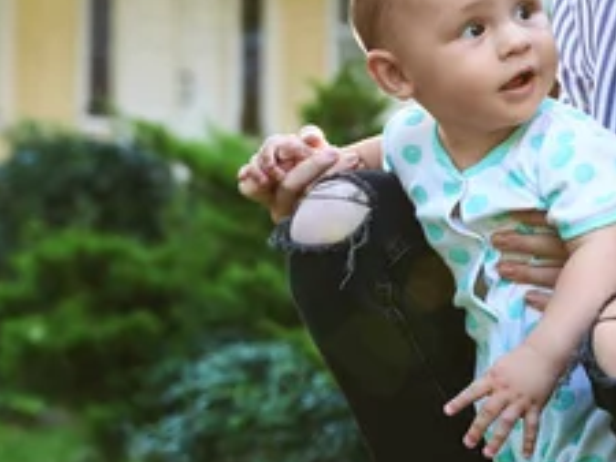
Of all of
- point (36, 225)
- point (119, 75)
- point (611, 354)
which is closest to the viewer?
point (611, 354)

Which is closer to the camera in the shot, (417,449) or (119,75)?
(417,449)

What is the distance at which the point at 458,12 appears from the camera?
2360mm

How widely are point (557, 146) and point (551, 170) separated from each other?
0.03m

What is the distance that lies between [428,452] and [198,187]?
153 inches

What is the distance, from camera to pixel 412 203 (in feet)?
8.41

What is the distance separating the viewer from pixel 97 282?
6.41 meters

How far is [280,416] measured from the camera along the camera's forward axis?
5.79m

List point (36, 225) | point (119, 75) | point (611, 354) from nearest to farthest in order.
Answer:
point (611, 354)
point (36, 225)
point (119, 75)

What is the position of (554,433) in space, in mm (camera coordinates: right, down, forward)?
(298, 246, 2346)

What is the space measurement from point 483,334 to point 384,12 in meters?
0.43

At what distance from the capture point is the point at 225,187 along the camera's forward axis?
6245mm

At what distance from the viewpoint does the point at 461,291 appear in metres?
2.47

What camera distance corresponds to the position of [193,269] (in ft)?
21.0

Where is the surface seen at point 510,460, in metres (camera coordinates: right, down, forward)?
(0.25, 0.29, 2.42)

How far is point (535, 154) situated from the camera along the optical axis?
7.84 ft

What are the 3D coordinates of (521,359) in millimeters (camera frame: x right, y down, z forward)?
(245, 148, 2230)

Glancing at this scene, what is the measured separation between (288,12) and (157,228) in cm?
450

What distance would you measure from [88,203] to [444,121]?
7234 millimetres

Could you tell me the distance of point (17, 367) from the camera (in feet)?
20.4

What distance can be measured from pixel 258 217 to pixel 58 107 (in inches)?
245

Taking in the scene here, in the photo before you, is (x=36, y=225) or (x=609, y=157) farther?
(x=36, y=225)

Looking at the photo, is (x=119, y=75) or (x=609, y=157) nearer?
(x=609, y=157)
